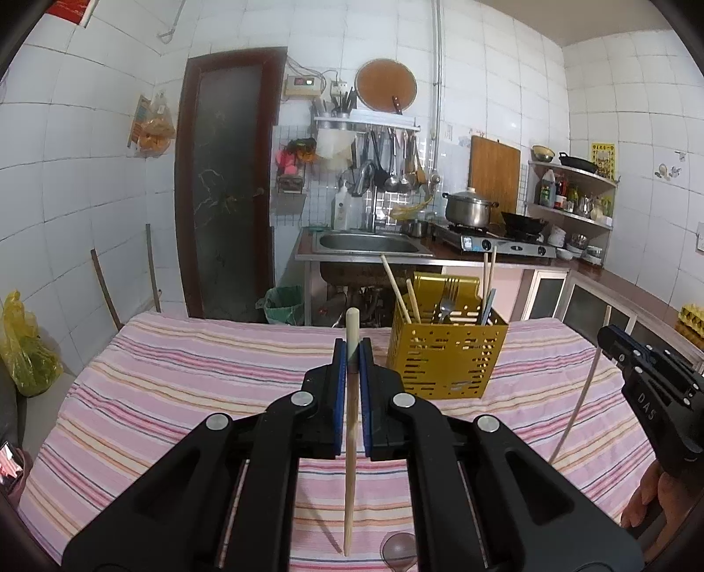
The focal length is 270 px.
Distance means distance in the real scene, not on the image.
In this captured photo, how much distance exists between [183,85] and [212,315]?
1.56 m

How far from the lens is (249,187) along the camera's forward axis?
1434 millimetres

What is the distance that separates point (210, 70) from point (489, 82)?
5.987ft

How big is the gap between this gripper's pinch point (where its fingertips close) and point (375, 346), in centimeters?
34.9

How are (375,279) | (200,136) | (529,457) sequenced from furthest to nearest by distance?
(200,136) > (375,279) > (529,457)

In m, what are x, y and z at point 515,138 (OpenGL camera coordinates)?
(1.158, 1.005, -1.485)

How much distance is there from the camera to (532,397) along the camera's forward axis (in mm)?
336

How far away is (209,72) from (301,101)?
662mm

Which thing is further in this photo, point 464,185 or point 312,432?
point 464,185

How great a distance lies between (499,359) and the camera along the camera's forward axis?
0.43m

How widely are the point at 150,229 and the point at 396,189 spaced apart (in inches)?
61.92

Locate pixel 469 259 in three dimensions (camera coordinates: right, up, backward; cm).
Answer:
(51.4, 9.0, -111.4)

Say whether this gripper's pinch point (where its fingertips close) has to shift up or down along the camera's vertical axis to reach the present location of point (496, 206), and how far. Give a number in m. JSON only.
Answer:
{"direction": "up", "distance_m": 0.407}

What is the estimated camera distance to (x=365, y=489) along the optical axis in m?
0.22

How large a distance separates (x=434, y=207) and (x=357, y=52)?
42.82 inches

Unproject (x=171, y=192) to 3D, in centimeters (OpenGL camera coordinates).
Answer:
(-111.3, 54.5, -134.7)

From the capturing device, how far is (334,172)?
1.44 meters

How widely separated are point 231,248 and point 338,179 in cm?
77.1

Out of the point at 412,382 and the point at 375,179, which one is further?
the point at 375,179

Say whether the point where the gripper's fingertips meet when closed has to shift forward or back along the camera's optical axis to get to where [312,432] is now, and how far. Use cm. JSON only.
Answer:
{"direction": "back", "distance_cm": 6.5}

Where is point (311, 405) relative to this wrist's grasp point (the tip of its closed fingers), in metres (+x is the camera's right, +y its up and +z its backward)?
(-0.011, -0.001, 0.059)

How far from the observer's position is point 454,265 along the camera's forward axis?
1.09m

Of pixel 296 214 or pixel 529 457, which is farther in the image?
pixel 296 214

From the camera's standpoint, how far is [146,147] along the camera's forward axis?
1.12 metres

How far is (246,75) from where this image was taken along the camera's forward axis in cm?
117.2

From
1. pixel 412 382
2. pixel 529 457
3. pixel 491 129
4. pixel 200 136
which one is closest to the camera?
pixel 529 457

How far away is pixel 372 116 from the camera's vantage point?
51.74 inches
